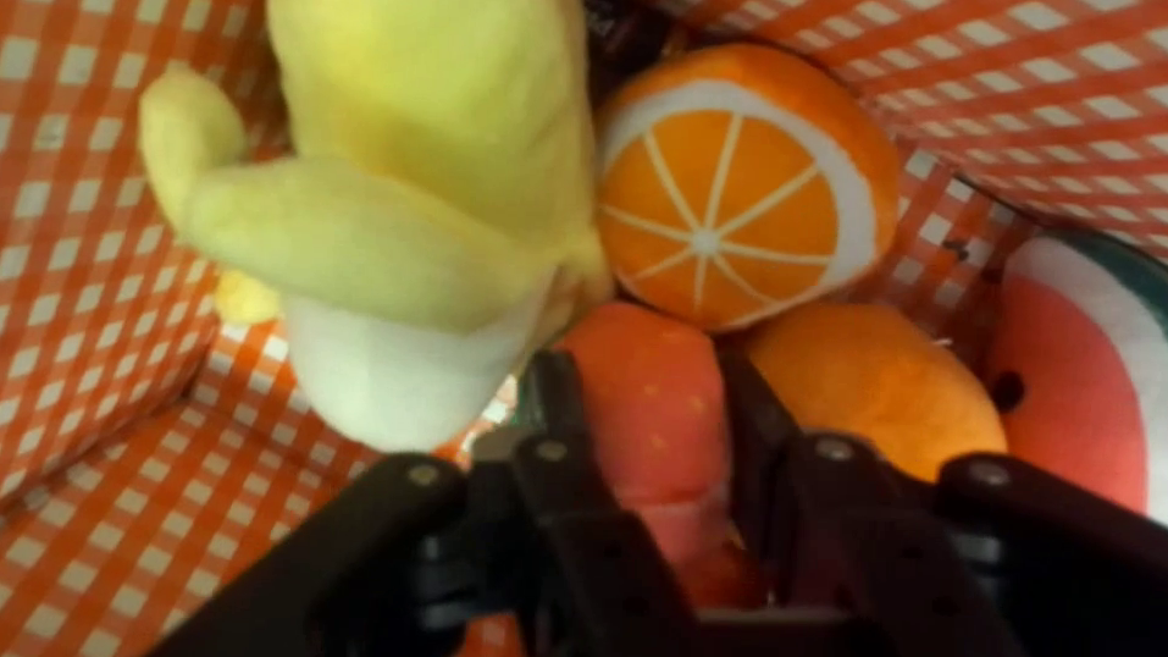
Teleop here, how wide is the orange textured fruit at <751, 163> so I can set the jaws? 2 inches
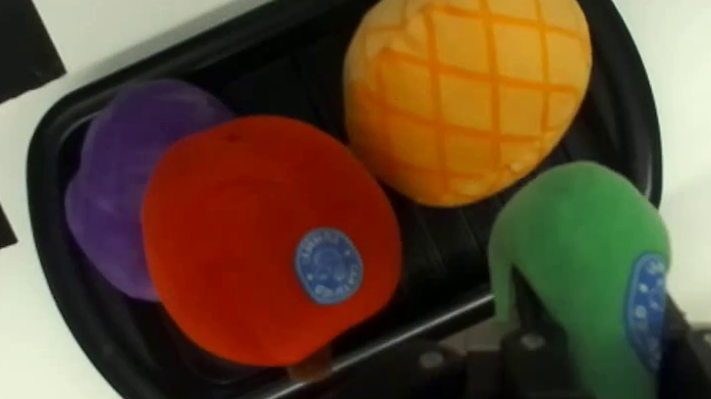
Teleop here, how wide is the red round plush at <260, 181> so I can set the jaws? 3 inches
